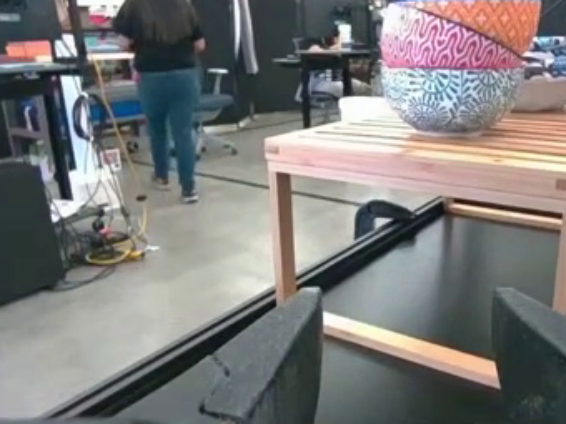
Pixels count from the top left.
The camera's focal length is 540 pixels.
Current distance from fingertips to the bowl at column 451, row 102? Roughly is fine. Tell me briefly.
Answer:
The distance separating the bowl at column 451, row 102 from the fingertips is 322 mm.
